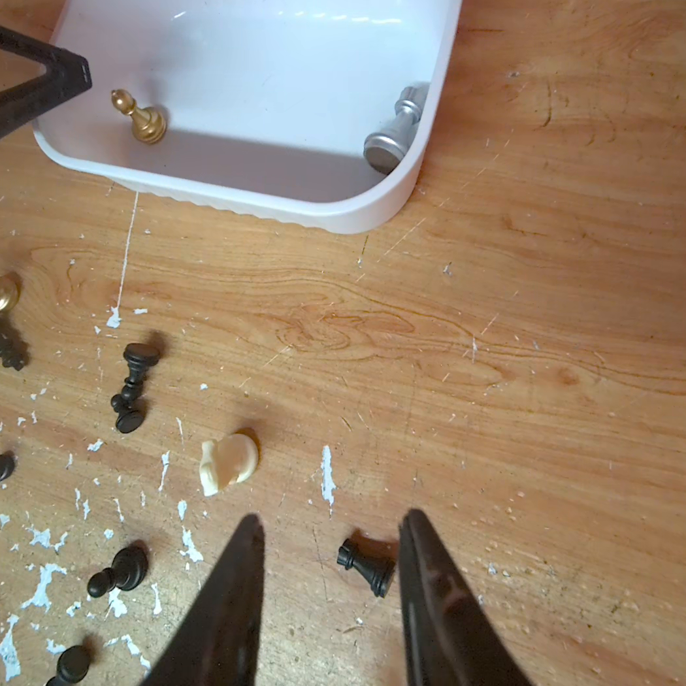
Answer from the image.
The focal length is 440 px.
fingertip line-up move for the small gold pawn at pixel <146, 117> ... left 13.8 cm; up 4.8 cm
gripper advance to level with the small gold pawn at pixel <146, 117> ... 26.8 cm
